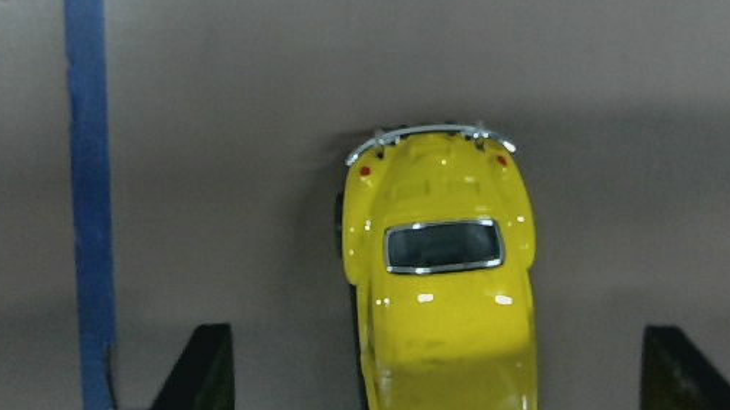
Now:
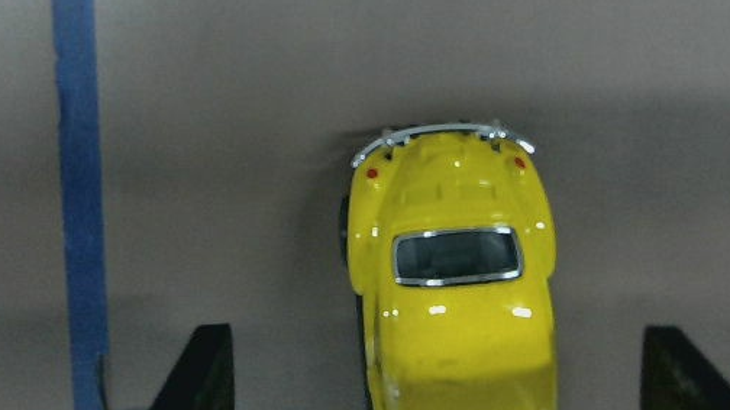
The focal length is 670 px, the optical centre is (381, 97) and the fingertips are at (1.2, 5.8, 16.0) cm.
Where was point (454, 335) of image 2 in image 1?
[441, 320]
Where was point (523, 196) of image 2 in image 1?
[505, 191]
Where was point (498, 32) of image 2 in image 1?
[483, 40]
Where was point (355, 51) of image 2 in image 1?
[349, 58]
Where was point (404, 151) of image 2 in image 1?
[395, 150]
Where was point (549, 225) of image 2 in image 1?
[529, 218]
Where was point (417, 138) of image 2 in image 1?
[407, 138]
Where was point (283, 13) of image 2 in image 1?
[281, 23]
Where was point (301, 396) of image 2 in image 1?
[299, 382]
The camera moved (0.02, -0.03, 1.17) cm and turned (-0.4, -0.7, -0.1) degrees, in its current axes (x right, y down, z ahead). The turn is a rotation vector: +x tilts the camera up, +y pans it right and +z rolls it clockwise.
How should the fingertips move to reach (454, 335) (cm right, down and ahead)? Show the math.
Match in image 1: (441, 320)
Lens distortion: small
Corrected for the turn = (441, 320) rotated by (0.4, 0.7, 0.1) degrees = (449, 315)
Shift in y = 315 - 335 = -20 px
Pixels from centre = 315 - 97 = 218 px
Depth = (focal length × move down - pixels from centre × move ahead) / shift = (670 × (-0.03) - 218 × 1.17) / (-20) = (-20.1 - 255.06) / (-20) = -275.16 / (-20) = 13.8 cm
Right of the camera = (x - centre x) × depth / focal length = (454 - 381) × 13.8 / 670 = 1.5 cm
Down from the camera = (y - centre y) × depth / focal length = (335 - 97) × 13.8 / 670 = 4.9 cm
Offset = (right, down, depth) - fingertips = (1.5, 4.9, 13.8) - (1.2, 5.8, 16.0) = (0.3, -0.9, -2.2) cm
Is that point where the fingertips would close? maybe
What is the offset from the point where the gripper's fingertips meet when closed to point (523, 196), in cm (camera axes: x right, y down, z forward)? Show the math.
Match in image 1: (505, 191)
Lens distortion: small
Corrected for the turn = (505, 191) rotated by (0.4, 0.7, 0.1) degrees = (513, 187)
Shift in x = 513 - 523 = -10 px
Pixels from centre = 513 - 381 = 132 px
Depth = (focal length × move right - pixels from centre × move ahead) / shift = (670 × 0.02 - 132 × 1.17) / (-10) = (13.4 - 154.44) / (-10) = -141.04 / (-10) = 14.1 cm
Right of the camera = (x - centre x) × depth / focal length = (523 - 381) × 14.1 / 670 = 3.0 cm
Down from the camera = (y - centre y) × depth / focal length = (196 - 97) × 14.1 / 670 = 2.1 cm
Offset = (right, down, depth) - fingertips = (3.0, 2.1, 14.1) - (1.2, 5.8, 16.0) = (1.8, -3.7, -1.9) cm
Is that point where the fingertips would close? no
